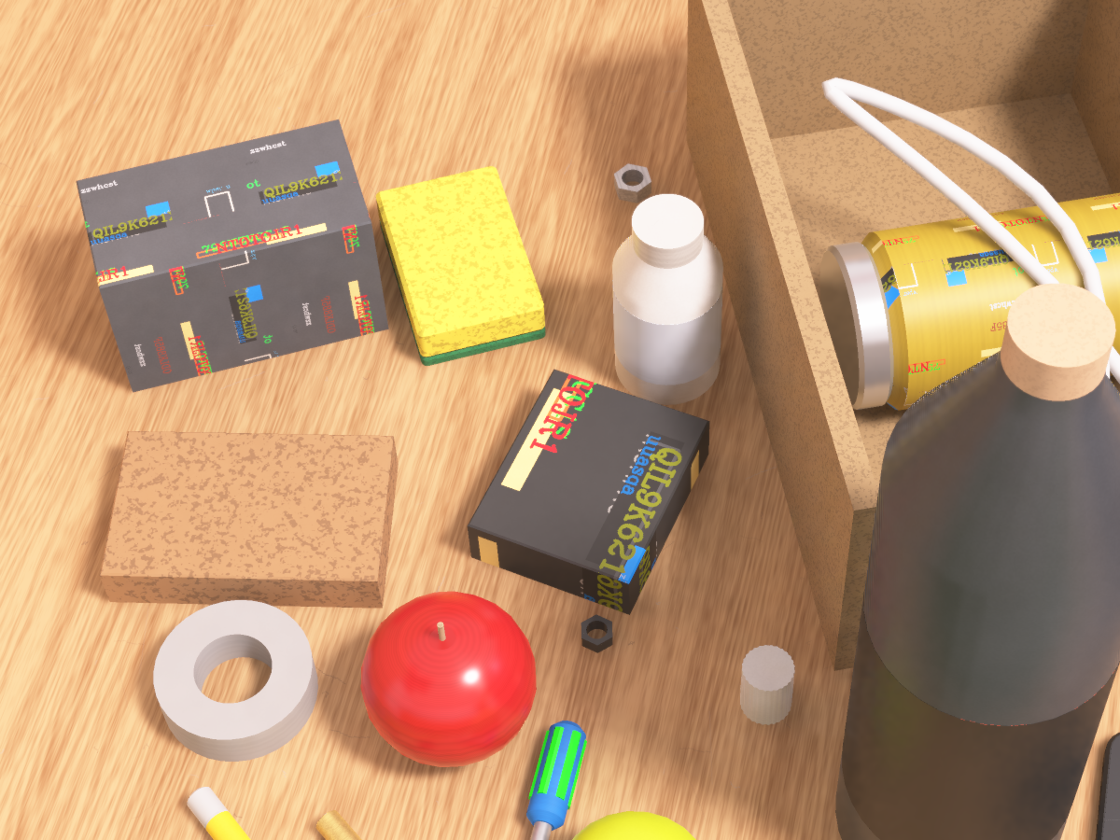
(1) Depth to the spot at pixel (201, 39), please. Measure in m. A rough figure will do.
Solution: Roughly 1.15 m.
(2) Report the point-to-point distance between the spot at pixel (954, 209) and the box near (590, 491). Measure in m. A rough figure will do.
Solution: It's about 0.24 m.
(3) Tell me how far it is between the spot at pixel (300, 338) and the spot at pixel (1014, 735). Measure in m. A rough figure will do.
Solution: I'd say 0.41 m.
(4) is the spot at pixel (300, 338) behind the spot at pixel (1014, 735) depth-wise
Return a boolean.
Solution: true
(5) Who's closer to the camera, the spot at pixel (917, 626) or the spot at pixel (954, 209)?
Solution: The spot at pixel (917, 626), I think.
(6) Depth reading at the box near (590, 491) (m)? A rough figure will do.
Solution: The camera is 0.95 m from the box near (590, 491).
